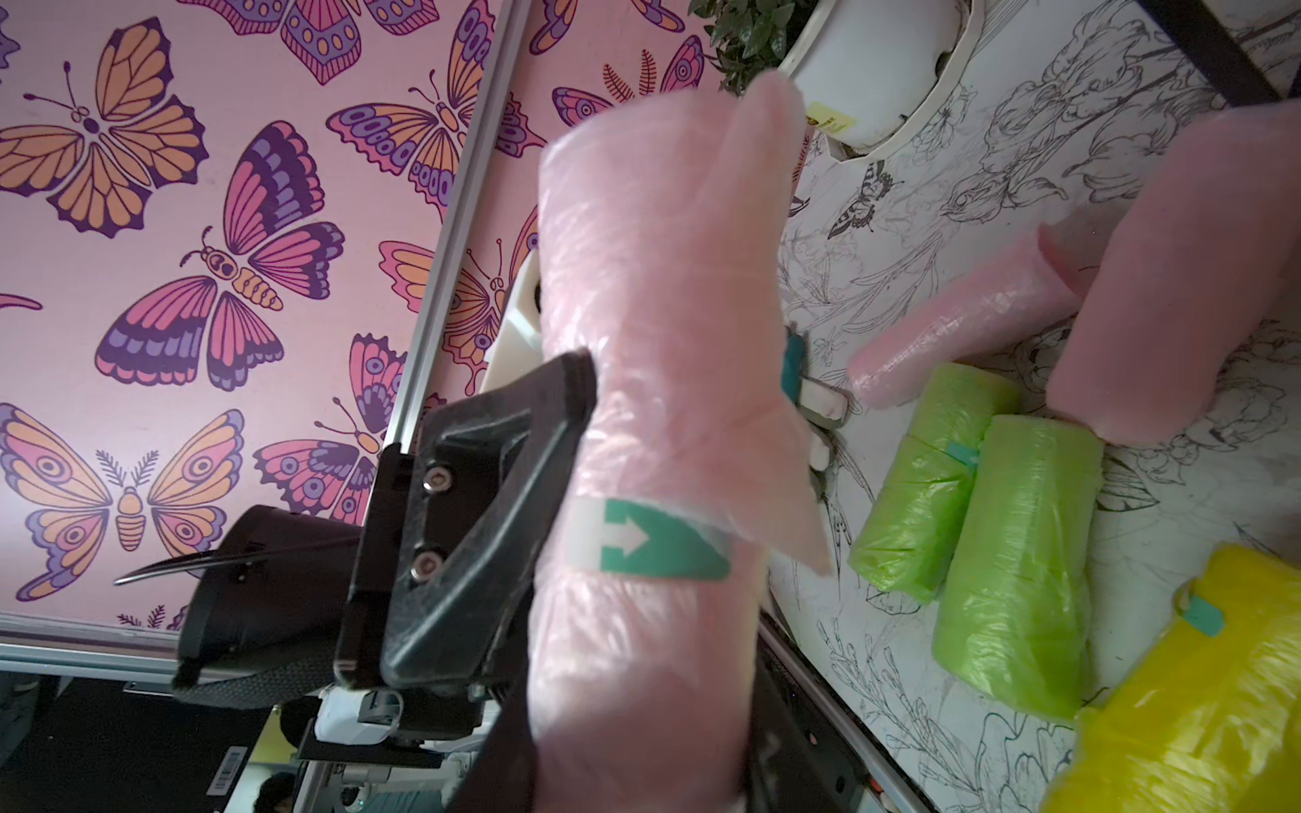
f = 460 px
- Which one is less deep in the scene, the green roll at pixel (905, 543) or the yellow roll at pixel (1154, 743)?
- The yellow roll
